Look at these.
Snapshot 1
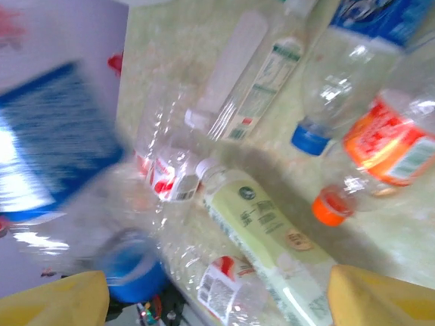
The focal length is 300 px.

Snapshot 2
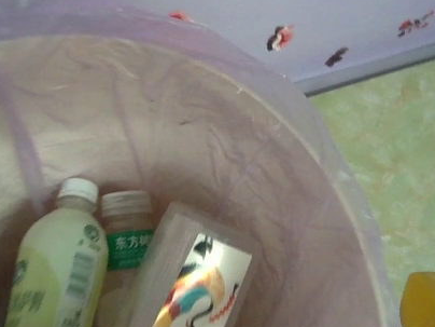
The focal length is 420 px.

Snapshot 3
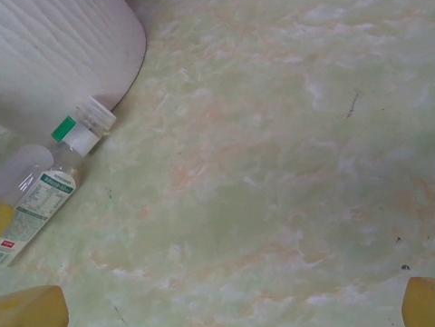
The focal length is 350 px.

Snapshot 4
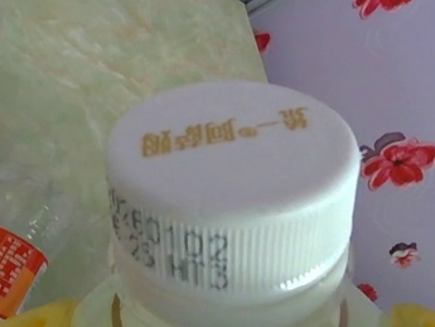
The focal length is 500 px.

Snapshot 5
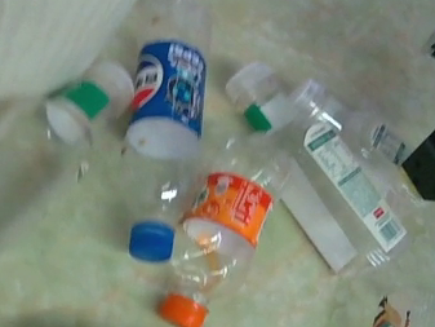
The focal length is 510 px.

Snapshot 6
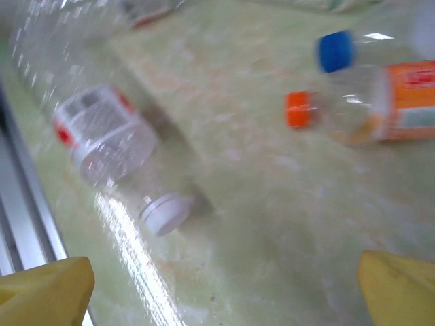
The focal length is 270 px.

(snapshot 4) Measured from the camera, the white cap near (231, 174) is 6.4 centimetres away.
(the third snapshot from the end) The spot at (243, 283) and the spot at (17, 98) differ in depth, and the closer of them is the spot at (243, 283).
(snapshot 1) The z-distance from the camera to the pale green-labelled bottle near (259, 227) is 27.2 centimetres.
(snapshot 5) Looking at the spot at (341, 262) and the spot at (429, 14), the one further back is the spot at (429, 14).
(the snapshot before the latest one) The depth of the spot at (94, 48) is 33.8 centimetres.
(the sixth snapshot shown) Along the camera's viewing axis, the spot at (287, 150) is 23.2 centimetres out.
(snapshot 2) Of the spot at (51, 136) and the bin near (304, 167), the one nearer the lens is the bin near (304, 167).
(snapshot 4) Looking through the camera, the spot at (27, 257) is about 28.0 centimetres away.
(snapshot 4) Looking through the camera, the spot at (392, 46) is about 75.9 centimetres away.
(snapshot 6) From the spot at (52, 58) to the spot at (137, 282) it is 26.3 centimetres.
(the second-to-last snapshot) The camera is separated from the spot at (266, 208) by 37.7 centimetres.
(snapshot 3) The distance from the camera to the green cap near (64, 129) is 36.6 centimetres.
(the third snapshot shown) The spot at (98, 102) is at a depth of 40.1 centimetres.
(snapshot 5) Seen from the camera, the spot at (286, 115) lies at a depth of 46.3 centimetres.
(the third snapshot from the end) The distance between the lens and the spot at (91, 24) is 49.4 centimetres.
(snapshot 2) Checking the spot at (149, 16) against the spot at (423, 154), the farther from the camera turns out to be the spot at (423, 154).
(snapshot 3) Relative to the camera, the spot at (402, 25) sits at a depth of 30.2 centimetres.
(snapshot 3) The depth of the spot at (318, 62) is 32.4 centimetres.
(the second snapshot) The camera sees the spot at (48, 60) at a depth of 22.4 centimetres.
